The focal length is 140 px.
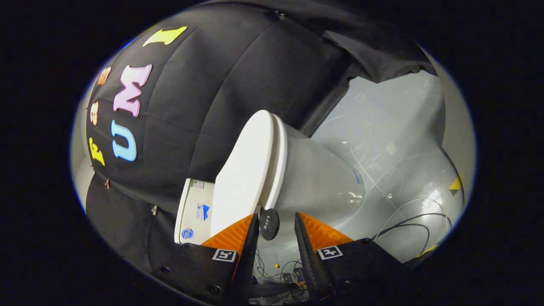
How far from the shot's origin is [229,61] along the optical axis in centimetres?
46.7

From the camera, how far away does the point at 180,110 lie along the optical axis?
0.546m

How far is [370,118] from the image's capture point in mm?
481

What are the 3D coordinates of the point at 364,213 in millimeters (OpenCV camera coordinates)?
(294, 208, 360)

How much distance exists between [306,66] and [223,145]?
664 mm

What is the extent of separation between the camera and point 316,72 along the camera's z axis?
1.908ft

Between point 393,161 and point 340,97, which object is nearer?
point 393,161

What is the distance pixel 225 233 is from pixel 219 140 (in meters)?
0.685

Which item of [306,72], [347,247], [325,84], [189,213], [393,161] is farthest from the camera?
[325,84]

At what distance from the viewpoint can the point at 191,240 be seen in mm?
343

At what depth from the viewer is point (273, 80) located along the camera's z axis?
579 mm

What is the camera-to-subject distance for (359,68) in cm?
55.0

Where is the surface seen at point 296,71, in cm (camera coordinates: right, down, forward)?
(10.8, -50.4, 56.4)

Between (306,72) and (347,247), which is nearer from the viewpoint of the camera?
(347,247)

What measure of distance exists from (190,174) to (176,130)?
0.343 metres

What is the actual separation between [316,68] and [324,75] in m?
0.070

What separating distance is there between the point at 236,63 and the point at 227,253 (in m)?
0.724

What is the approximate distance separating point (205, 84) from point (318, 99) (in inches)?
23.61

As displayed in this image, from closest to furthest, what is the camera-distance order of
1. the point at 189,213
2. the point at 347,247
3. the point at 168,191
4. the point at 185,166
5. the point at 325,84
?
the point at 347,247
the point at 189,213
the point at 325,84
the point at 185,166
the point at 168,191

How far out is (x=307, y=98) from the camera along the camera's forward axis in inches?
26.45

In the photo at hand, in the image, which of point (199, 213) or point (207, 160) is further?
point (207, 160)

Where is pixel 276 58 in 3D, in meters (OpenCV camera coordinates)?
(0.003, -0.554, 0.500)

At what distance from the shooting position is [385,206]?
30.8 cm
